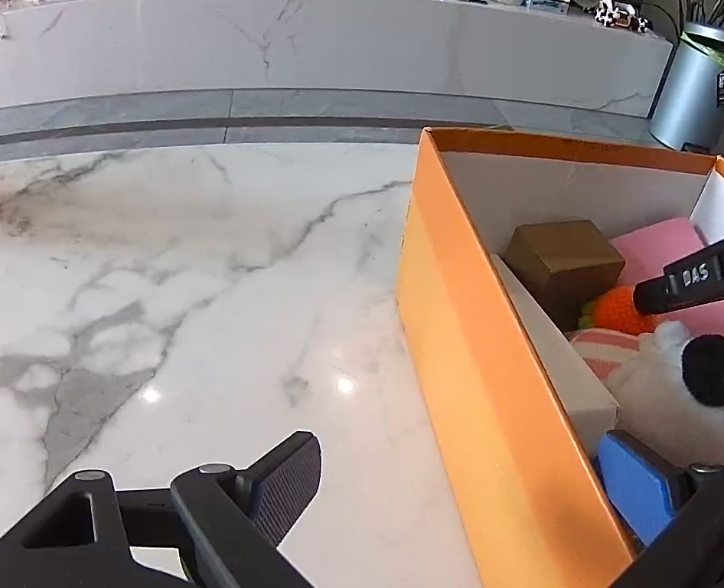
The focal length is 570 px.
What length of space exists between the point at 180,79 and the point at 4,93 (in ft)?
1.87

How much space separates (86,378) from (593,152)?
0.31 m

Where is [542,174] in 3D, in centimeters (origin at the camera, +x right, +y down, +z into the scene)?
(10.1, -6.9, 31.0)

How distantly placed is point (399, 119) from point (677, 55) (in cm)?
92.6

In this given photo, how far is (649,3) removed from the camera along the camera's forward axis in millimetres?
1668

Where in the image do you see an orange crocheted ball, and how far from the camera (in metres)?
[614, 306], 0.279 metres

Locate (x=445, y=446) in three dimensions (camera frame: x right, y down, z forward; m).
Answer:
(0.038, 0.073, 0.265)

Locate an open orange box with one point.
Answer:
[484,344]

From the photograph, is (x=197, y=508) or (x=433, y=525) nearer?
(x=197, y=508)

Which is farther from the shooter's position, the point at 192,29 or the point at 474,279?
the point at 192,29

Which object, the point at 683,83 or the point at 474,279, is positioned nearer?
the point at 474,279

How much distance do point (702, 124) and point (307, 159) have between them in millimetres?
1543

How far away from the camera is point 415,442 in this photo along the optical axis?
0.28 meters

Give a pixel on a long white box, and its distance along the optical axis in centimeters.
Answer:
(569, 352), 25.0 centimeters

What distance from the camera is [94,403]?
277mm

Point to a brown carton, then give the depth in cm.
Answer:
[565, 253], 30.4 cm

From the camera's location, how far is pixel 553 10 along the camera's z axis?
1.55 meters

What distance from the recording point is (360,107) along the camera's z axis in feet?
4.94

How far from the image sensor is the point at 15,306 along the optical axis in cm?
32.1

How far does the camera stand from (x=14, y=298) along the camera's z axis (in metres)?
0.33

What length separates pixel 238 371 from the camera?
303 millimetres

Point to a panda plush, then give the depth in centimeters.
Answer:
[691, 383], 20.9 centimeters
